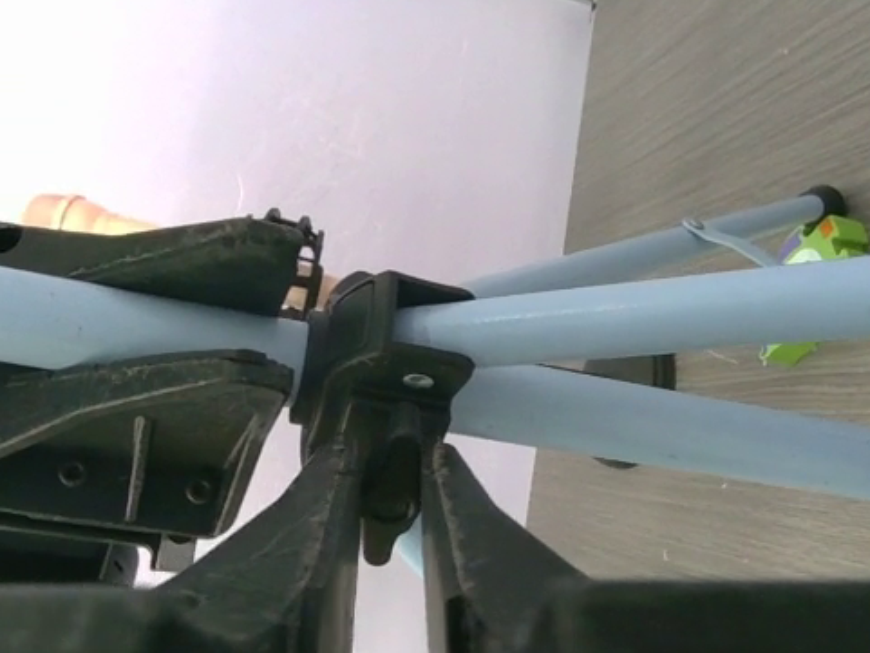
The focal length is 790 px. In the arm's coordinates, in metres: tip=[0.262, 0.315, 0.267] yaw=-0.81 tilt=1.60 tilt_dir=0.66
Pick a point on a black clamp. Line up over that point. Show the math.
Black clamp: at (380, 384)
Where the gripper would land: (390, 460)
Gap right in the image ≈ 0.010 m
Gap up in the image ≈ 0.009 m
Image right, in the arm's axes = (cos(yaw), sin(yaw)) = (cos(-0.81), sin(-0.81)) = (0.689, -0.724)
Image up, in the arm's axes = (-sin(yaw), cos(yaw)) = (0.724, 0.689)
Move = gap right × image right + gap up × image up = 0.010 × (0.689, -0.724) + 0.009 × (0.724, 0.689) = (0.013, -0.001) m
Target = tip + move = (0.262, 0.315) + (0.013, -0.001) = (0.275, 0.314) m
Distance to move = √(0.013² + (-0.001)²) = 0.013 m
Lined up already (within 0.02 m)? 0.013 < 0.02, so yes
